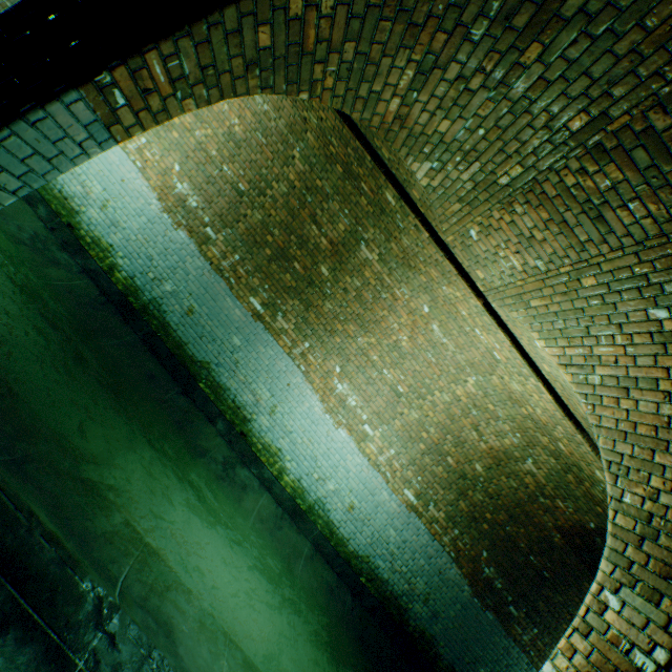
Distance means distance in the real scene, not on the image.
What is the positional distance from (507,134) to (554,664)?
3913 millimetres

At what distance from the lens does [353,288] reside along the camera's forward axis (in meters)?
6.41

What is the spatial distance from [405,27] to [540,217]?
194 centimetres

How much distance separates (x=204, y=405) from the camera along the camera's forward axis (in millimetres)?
6305

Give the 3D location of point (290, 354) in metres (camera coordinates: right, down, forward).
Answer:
(-0.91, 0.37, 6.70)

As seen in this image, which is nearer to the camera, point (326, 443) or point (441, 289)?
point (441, 289)

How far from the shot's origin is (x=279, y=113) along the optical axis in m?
5.54

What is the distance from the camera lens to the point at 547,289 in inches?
138

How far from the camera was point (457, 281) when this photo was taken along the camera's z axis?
4621 millimetres

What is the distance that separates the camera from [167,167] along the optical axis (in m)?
6.48

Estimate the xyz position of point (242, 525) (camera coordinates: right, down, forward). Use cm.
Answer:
(-147, 297, 526)

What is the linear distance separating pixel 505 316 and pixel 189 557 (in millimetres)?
4838

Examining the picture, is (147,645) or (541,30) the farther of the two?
(147,645)

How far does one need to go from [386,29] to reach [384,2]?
168 mm

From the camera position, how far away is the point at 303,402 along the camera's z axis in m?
6.70

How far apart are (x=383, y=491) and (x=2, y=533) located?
613 cm

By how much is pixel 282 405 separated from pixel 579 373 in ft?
16.0

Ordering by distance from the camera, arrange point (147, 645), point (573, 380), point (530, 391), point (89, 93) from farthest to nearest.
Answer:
point (530, 391) → point (573, 380) → point (147, 645) → point (89, 93)

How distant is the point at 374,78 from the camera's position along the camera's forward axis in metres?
2.46

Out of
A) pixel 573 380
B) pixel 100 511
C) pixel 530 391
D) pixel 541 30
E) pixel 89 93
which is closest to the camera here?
pixel 89 93

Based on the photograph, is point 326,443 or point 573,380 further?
point 326,443

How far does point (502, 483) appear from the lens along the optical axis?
6.72 meters

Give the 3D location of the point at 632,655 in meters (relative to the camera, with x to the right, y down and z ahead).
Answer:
(1.86, 2.01, 2.11)
